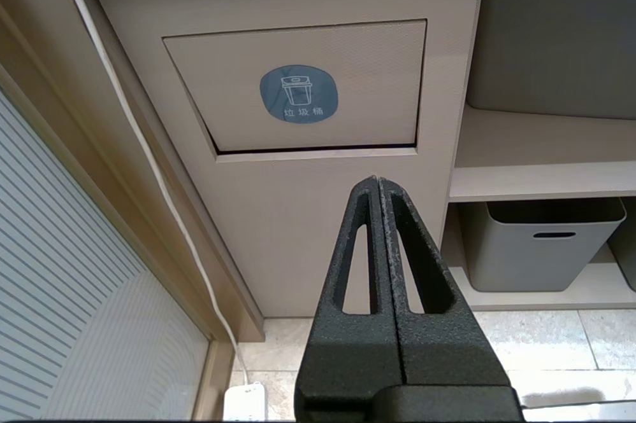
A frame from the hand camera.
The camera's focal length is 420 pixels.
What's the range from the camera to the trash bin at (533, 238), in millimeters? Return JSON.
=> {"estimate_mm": 828}
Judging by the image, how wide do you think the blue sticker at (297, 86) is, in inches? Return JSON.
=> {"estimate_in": 3.9}
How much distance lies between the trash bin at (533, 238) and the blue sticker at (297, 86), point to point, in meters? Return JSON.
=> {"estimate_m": 0.574}
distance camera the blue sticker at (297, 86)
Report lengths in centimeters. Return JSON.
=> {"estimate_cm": 53.2}
